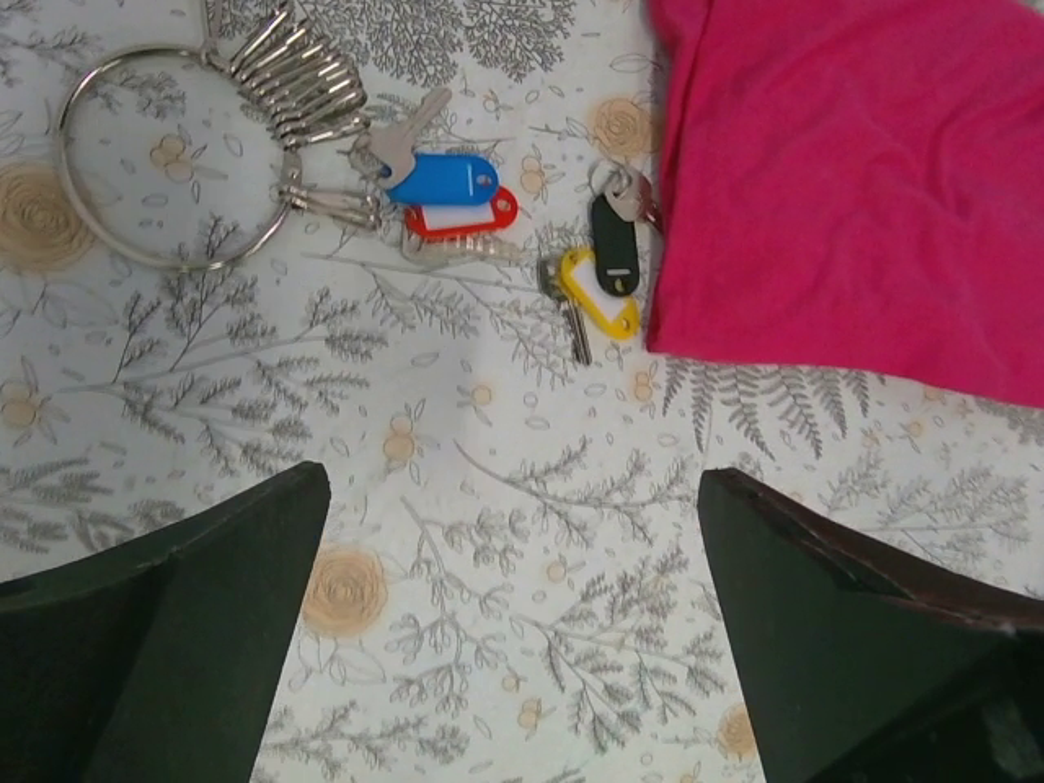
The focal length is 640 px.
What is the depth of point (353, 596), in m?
0.268
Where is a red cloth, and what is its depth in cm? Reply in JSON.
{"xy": [853, 170], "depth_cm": 30.9}
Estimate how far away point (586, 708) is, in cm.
30.3
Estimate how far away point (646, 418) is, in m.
0.304
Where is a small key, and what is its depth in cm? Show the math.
Pixel: (545, 268)
Endpoints: (542, 262), (591, 365)
Span in pixels = sqrt((591 - 542)^2 + (365 - 262)^2) = 114 px
Physical span: about 5.2 cm
Depth = focal length * physical span / span in pixels = 640 * 5.2 / 114 = 29.2 cm
